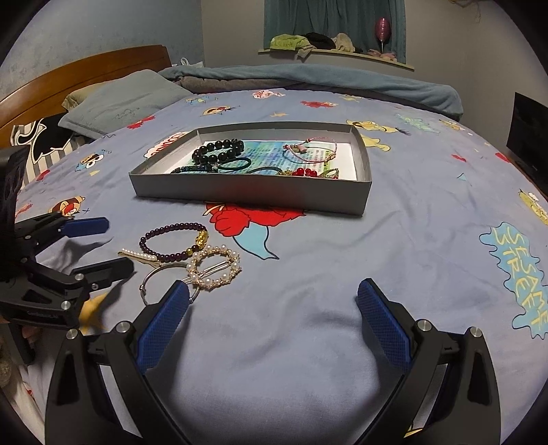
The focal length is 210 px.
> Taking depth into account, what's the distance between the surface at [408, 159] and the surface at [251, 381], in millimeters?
~357 millimeters
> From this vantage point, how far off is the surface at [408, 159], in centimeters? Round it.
~28 centimeters
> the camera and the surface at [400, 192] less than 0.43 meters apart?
Yes
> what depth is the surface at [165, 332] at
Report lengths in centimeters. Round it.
~8 centimeters
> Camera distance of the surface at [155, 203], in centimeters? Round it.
~24 centimeters
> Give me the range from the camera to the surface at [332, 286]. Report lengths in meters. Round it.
~0.13 meters
